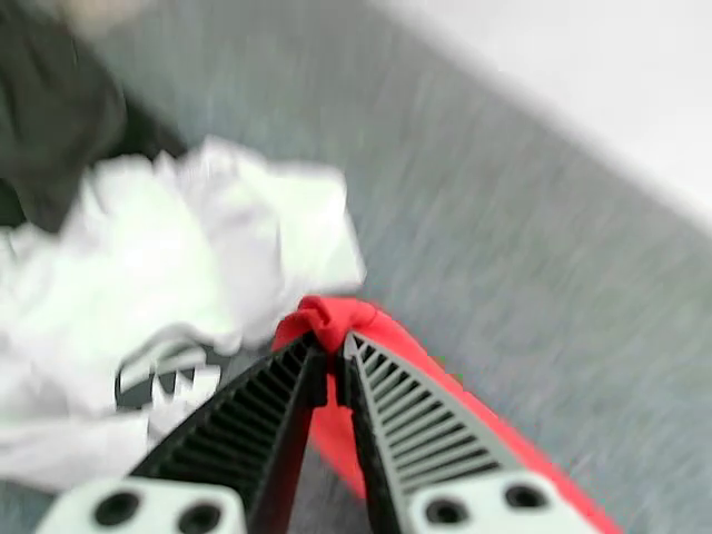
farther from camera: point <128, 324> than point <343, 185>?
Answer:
Nope
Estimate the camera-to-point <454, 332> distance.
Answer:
Looks like 40.7 cm.
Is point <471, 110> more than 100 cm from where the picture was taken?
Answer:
Nope
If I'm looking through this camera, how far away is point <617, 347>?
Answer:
I'd estimate 44.7 cm.
